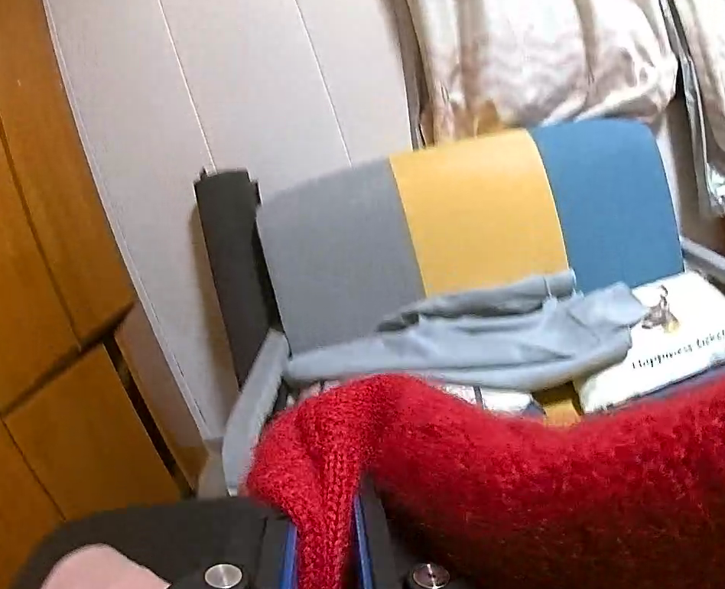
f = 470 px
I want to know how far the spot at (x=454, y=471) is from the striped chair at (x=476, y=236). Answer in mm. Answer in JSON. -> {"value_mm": 1106}
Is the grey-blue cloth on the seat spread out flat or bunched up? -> It is loosely bunched up, with creases and folds in it.
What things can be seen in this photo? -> There is a red knit garment, a seat with a multicoloured back, a grey-blue cloth, a white item with printed words, curtains and wooden furniture.
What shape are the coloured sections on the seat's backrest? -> They are roughly rectangular upright panels.
